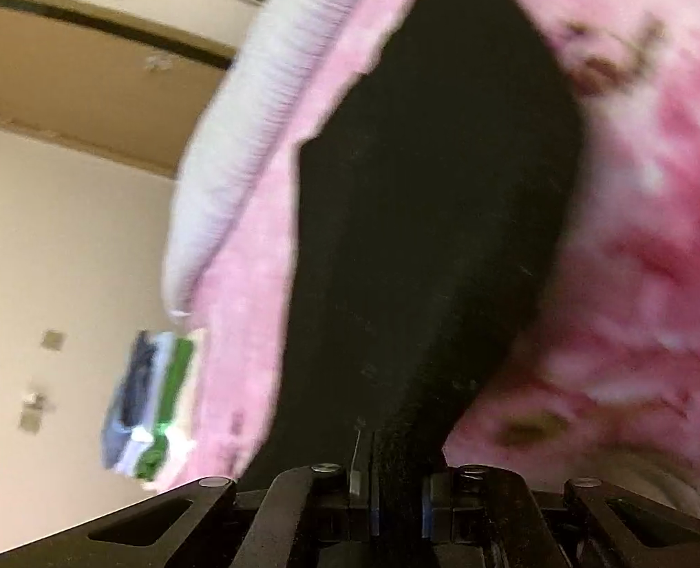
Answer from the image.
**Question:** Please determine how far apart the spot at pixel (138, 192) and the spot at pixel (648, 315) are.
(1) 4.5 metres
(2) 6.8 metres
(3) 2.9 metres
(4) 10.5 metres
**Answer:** 3

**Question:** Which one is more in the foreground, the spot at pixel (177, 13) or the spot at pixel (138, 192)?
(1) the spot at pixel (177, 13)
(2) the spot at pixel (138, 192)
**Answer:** 1

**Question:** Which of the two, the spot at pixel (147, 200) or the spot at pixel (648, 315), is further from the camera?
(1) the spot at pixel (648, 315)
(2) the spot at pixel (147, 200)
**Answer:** 2

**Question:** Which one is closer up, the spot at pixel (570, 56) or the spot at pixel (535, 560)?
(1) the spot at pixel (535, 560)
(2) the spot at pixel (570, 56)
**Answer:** 1

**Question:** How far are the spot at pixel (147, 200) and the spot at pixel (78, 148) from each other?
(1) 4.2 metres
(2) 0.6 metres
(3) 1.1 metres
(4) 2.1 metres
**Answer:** 2

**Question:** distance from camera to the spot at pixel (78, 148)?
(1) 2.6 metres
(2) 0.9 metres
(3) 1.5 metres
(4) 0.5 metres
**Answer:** 1

